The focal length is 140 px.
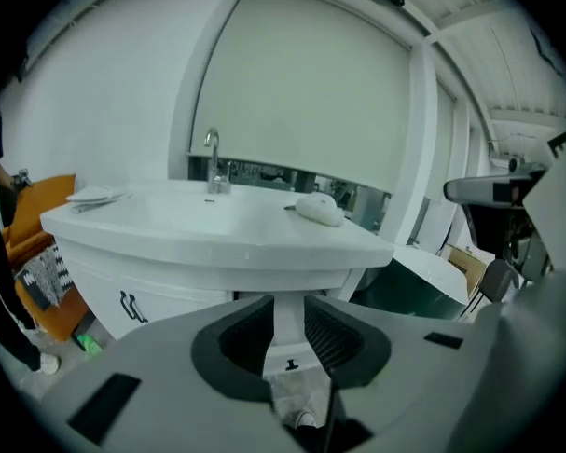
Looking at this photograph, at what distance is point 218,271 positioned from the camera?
251 mm

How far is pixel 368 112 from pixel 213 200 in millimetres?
1121

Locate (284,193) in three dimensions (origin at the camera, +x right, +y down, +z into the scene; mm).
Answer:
(9, -161, 671)

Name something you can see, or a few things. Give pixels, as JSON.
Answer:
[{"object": "sink", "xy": [222, 225]}, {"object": "drawer", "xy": [288, 353]}]

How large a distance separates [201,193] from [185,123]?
443 mm

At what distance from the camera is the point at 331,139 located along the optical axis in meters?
0.769

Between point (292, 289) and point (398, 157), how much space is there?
4.225 ft

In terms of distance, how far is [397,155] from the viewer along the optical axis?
2.846 feet

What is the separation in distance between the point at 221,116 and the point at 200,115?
128 millimetres

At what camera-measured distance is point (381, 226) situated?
1.128 meters

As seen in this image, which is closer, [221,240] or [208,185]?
[221,240]

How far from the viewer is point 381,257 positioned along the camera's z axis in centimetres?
26.7

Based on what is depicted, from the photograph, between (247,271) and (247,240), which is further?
(247,271)

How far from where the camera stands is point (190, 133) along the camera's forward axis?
63.9 centimetres

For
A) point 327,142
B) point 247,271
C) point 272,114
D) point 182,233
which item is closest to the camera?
point 182,233

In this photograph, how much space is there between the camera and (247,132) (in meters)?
0.691

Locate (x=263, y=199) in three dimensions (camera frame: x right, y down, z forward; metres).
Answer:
(-0.088, -0.123, 0.617)

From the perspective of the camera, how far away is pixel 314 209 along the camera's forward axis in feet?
1.472
